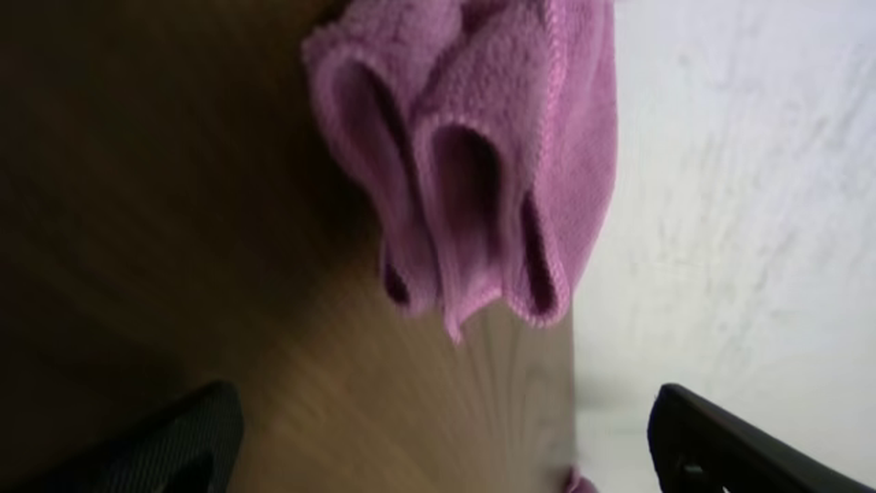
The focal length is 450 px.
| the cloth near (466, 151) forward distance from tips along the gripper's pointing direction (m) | 0.038 |
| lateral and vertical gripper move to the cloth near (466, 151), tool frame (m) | right by 0.007 and up by 0.045 |
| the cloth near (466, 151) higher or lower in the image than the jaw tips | higher |
